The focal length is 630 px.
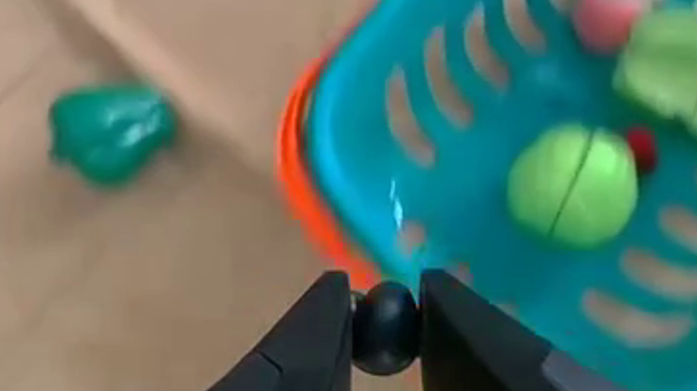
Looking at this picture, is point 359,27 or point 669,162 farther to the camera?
point 669,162

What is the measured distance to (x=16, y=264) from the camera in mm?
308

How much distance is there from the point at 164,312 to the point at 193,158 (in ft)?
0.25

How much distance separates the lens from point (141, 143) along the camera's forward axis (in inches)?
11.51

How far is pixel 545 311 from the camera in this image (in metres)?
0.28

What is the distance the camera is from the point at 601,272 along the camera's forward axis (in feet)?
0.92

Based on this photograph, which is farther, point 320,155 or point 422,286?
point 320,155

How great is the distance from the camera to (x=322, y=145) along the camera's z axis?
21.1cm

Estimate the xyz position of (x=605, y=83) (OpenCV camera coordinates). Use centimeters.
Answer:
(12.1, -5.2, 29.6)

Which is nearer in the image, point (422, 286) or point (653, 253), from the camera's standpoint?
point (422, 286)

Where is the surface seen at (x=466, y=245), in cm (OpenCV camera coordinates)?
(5.4, 2.3, 29.0)

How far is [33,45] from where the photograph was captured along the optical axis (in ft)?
1.11

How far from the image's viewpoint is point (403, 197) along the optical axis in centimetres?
29.4

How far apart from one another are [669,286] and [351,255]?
156mm

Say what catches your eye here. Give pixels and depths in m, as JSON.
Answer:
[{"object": "red berry", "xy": [636, 147], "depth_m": 0.279}, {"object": "small dark berry", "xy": [382, 330], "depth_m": 0.101}]

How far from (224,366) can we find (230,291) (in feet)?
0.11

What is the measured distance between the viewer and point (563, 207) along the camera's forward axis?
0.25 meters

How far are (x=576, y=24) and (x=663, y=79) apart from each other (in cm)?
5.2
